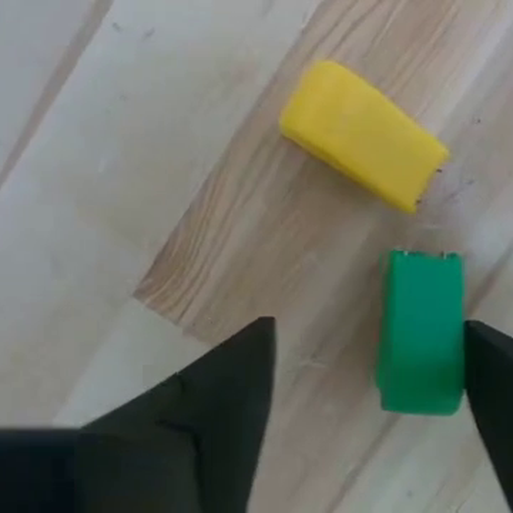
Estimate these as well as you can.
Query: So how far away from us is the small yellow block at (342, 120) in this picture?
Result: Approx. 10.1 cm
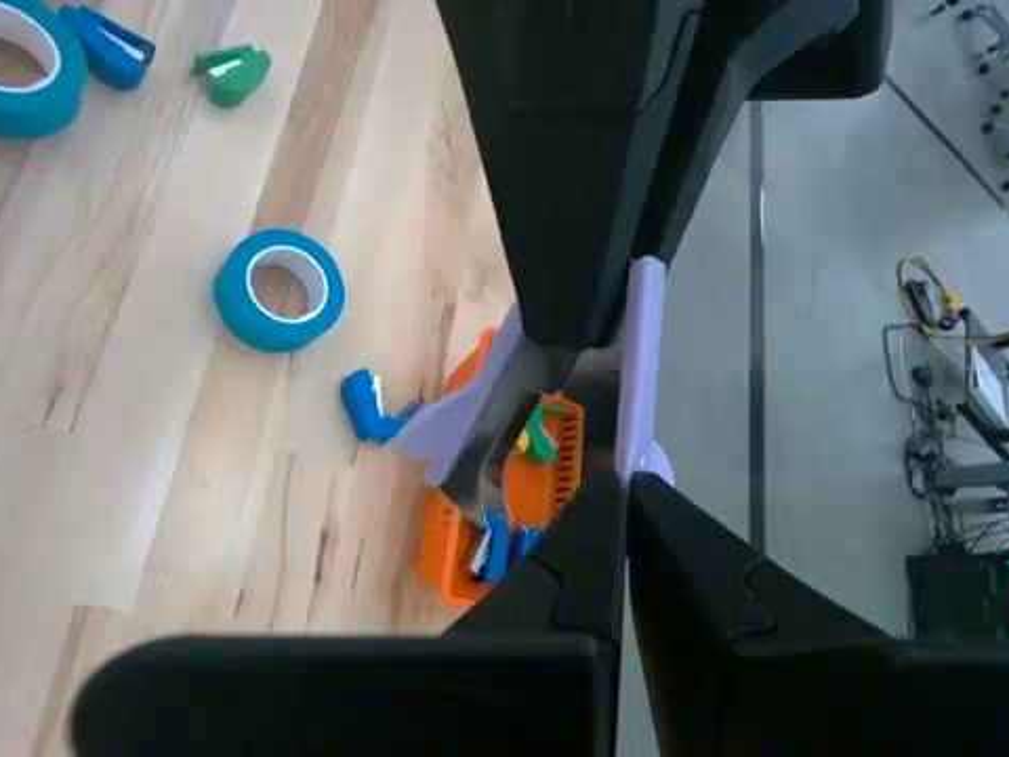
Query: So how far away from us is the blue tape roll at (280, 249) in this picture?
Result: Approx. 35.5 cm
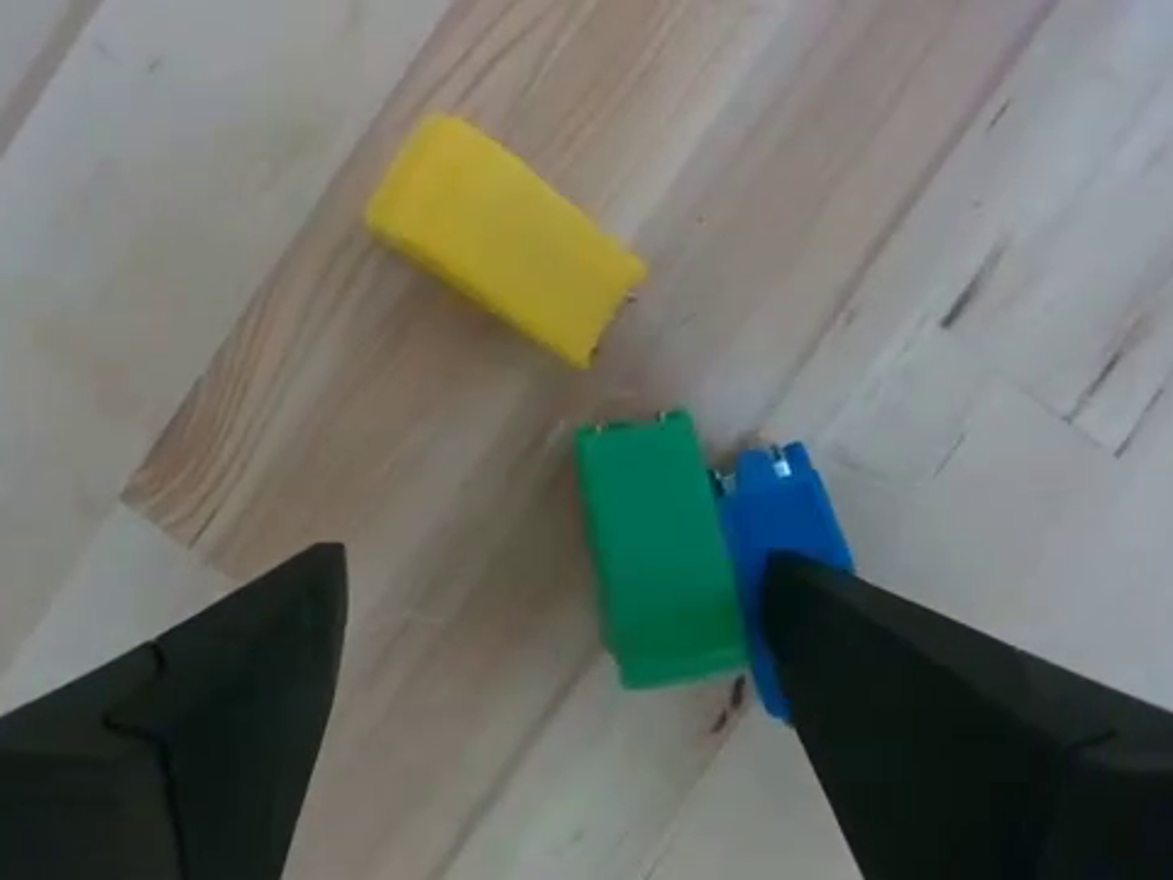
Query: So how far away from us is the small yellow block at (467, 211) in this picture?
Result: Approx. 10.5 cm
